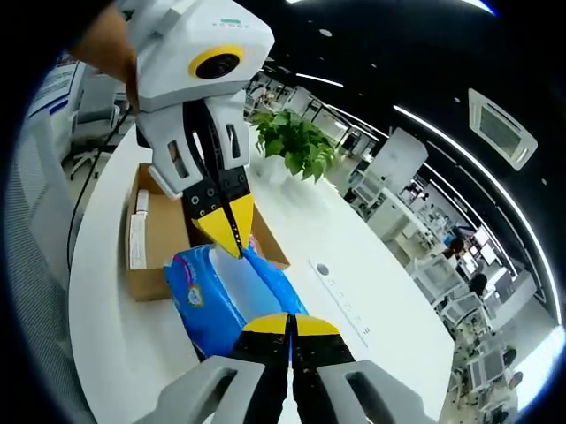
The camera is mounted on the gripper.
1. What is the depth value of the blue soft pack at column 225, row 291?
0.121 m
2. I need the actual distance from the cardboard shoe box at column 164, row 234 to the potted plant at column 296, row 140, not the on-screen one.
0.529 m
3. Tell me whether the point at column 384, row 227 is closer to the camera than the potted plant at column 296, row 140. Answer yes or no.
no
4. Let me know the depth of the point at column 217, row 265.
0.129 m
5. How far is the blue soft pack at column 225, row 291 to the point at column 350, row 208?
1.022 m
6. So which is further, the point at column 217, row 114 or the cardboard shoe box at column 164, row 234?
the cardboard shoe box at column 164, row 234
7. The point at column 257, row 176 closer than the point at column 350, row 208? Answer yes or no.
yes
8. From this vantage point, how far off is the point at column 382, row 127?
5.064 m
